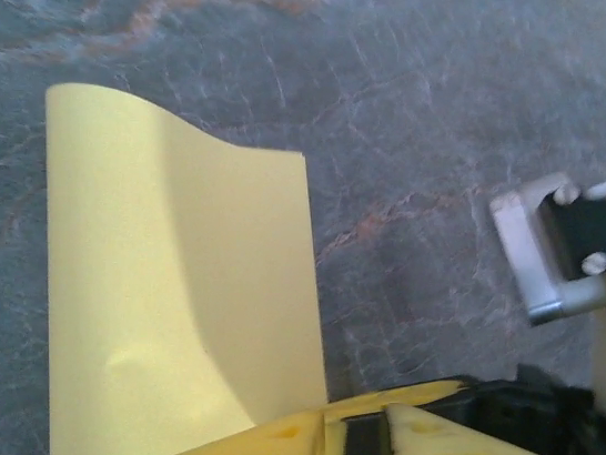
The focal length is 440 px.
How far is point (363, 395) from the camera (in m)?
0.166
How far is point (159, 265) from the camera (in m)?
0.141
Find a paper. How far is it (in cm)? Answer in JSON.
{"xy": [185, 319], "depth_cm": 14.5}
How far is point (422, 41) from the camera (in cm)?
21.9
